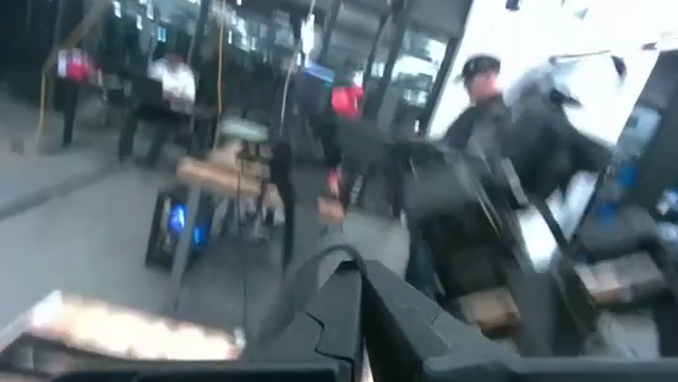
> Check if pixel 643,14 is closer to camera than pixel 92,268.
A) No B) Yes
A
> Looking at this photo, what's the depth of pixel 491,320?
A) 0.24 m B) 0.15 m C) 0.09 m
A
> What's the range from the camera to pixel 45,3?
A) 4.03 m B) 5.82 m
A
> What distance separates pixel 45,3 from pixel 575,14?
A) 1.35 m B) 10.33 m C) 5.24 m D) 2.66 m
C
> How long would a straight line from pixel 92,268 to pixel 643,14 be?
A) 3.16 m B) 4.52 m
B
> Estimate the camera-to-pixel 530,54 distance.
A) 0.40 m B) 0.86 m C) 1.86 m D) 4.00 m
D
